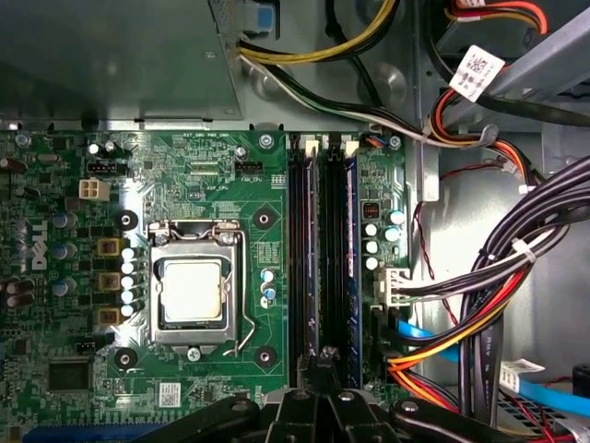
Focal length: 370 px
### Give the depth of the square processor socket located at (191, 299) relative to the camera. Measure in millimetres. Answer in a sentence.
The square processor socket located at (191, 299) sits 194mm from the camera.

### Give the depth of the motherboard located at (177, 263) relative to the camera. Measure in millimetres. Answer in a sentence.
The motherboard located at (177, 263) sits 195mm from the camera.

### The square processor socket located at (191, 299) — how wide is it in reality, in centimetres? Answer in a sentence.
The physical width of the square processor socket located at (191, 299) comes out to 3.1cm.

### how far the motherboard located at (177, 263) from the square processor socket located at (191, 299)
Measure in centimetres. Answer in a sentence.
In the real scene, the motherboard located at (177, 263) and the square processor socket located at (191, 299) are separated by 2.1cm, point to point.

